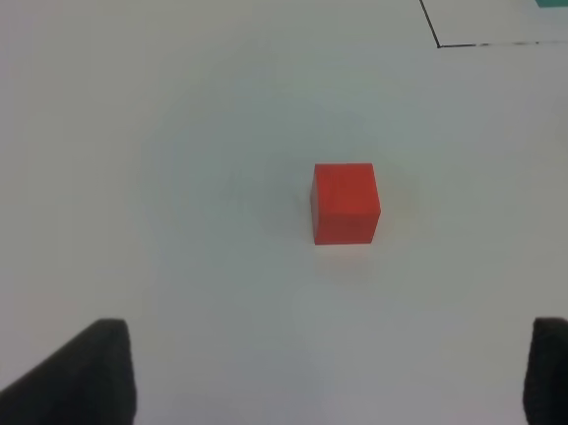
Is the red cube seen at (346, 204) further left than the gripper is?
Nope

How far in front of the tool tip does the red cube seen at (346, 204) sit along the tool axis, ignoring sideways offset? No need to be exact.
About 9 inches

